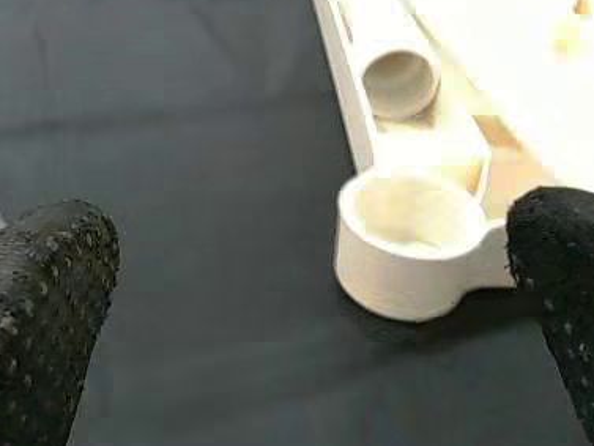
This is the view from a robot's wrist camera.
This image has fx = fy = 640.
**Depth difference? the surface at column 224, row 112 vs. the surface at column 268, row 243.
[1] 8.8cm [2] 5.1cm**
1

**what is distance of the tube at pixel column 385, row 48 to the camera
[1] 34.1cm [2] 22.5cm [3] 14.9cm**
1

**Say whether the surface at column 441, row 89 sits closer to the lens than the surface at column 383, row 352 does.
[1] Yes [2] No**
2

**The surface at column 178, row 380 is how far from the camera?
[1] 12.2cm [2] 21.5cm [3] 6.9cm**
2

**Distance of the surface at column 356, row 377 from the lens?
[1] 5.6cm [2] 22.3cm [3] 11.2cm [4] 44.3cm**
2

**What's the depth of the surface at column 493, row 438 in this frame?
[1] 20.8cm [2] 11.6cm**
1

